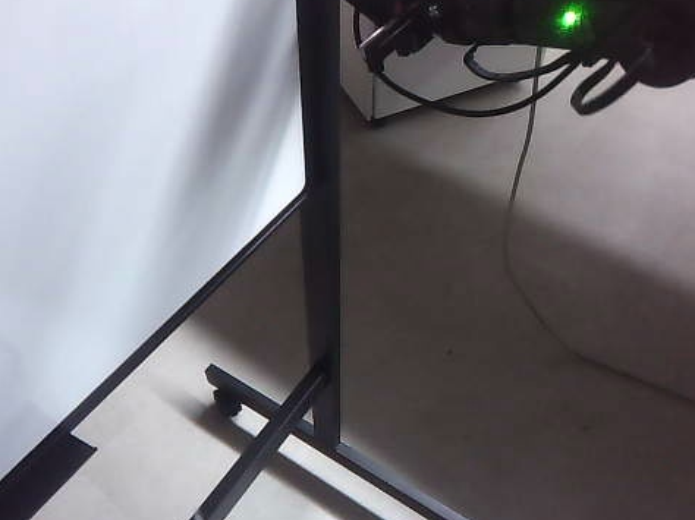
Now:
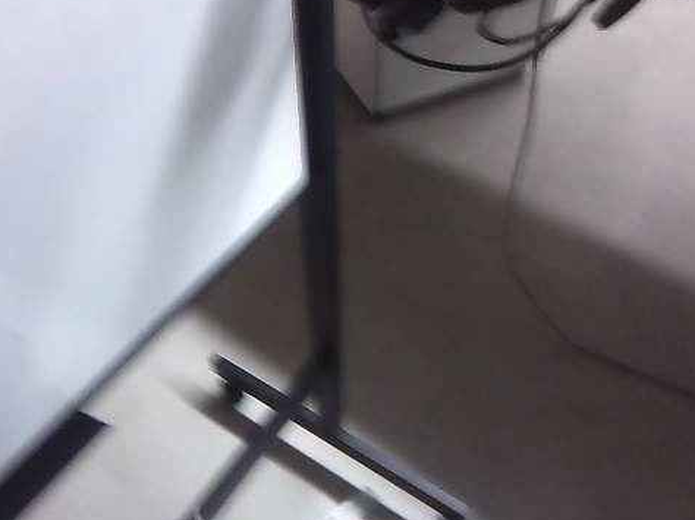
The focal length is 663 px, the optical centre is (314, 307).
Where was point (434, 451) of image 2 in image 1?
[432, 462]
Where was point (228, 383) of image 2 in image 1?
[222, 394]
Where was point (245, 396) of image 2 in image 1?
[243, 408]
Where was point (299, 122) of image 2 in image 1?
[301, 128]
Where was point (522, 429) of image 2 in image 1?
[521, 440]
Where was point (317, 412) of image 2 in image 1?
[314, 423]
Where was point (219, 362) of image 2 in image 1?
[215, 373]
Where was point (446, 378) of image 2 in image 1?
[444, 388]
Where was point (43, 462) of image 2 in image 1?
[33, 480]
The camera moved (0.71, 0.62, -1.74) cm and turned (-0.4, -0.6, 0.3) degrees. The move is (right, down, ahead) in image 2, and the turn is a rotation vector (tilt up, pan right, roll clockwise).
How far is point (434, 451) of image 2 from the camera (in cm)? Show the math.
Match in image 1: (432, 462)
Lens distortion: small
Corrected for the turn = (432, 462) rotated by (0.4, 0.6, -0.3) degrees = (440, 457)
Shift in x = 440 − 434 = 6 px, too small to triangulate
Estimated depth ≈ 121.2 cm
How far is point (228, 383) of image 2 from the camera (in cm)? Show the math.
Match in image 1: (222, 394)
Lens distortion: small
Corrected for the turn = (222, 394) rotated by (0.4, 0.6, -0.3) degrees = (230, 390)
Shift in y = 390 − 383 = 7 px, too small to triangulate
Estimated depth ≈ 124.8 cm
